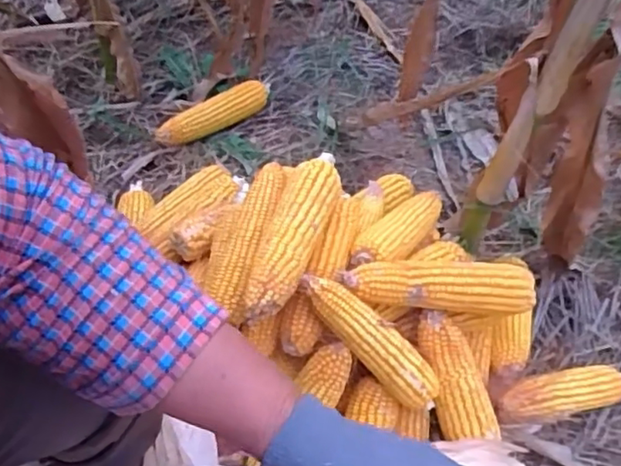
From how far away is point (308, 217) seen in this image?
691 millimetres

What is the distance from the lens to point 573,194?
0.82 metres

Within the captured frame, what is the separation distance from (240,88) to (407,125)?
31.4 cm

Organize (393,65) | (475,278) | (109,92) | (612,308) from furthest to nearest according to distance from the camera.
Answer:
(393,65) > (109,92) > (612,308) > (475,278)

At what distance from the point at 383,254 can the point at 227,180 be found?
280 mm

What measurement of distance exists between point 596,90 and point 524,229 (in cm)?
37.9

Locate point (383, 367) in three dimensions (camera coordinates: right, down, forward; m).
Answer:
(0.081, 0.151, 0.693)

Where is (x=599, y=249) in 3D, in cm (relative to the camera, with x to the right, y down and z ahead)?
(46.8, 2.7, 102.4)

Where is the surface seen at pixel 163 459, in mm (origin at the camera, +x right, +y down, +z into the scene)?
(-169, 261, 698)

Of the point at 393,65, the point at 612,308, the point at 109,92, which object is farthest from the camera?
the point at 393,65

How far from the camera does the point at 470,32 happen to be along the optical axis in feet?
4.31

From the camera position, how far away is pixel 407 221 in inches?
31.18

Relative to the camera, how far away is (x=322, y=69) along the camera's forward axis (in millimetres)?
1243

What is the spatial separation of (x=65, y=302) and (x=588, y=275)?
0.88 metres

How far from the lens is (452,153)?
109.6cm

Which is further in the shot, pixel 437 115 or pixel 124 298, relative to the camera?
pixel 437 115

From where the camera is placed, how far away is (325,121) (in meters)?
1.12

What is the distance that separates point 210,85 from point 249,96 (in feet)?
0.26

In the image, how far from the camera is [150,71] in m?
1.19

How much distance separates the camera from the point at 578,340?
88.5 centimetres

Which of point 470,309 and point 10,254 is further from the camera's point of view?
point 470,309

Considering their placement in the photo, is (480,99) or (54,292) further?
(480,99)

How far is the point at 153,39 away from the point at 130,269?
40.23 inches
